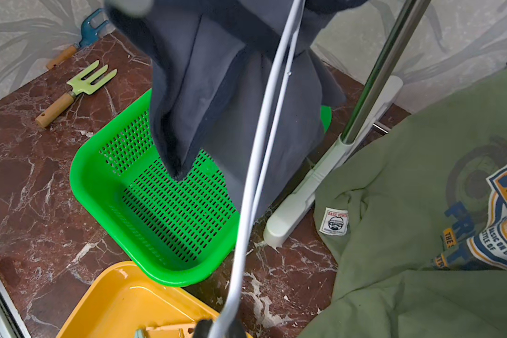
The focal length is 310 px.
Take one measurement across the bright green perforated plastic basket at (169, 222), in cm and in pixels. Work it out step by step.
Actual size: about 26.5 cm
Edge pixels: (99, 130), (221, 262)
Size in pixels = sqrt((221 - 99)^2 + (262 - 130)^2) = 180 px
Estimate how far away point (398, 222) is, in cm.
45.7
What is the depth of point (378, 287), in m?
0.423
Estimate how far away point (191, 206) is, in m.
0.520
